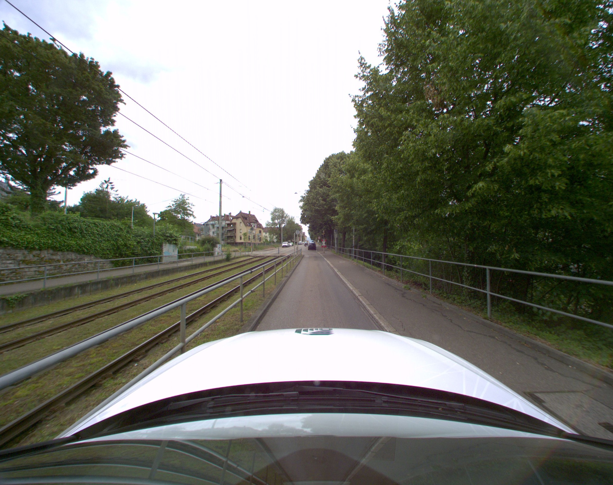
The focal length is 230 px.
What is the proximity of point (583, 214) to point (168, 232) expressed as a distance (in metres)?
23.0

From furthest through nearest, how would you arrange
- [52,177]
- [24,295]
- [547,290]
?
[52,177], [24,295], [547,290]

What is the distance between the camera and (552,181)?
122 inches

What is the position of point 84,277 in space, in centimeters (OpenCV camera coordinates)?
(-1100, 176, 1114)

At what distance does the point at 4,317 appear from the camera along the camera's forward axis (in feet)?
22.6

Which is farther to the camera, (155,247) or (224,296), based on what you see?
(155,247)

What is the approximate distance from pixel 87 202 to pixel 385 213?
68144 millimetres

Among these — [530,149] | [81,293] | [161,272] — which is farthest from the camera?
[161,272]

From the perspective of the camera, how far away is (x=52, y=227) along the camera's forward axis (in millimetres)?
11235

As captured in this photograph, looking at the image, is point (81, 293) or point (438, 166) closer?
point (438, 166)

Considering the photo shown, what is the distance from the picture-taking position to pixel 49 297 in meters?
8.36

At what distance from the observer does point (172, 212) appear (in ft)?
225

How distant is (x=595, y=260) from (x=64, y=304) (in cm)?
1449

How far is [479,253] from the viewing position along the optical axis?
19.9 ft

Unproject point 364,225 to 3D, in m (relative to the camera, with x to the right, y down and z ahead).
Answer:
(2.97, -0.85, 12.71)

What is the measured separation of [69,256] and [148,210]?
5644 centimetres

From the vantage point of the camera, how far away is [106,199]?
5255cm

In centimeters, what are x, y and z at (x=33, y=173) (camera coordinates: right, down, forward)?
(-1803, -431, 1492)

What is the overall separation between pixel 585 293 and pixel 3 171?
2588cm

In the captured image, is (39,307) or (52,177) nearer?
(39,307)

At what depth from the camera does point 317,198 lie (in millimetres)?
25764

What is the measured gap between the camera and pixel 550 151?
325 centimetres

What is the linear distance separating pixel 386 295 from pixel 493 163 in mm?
3992
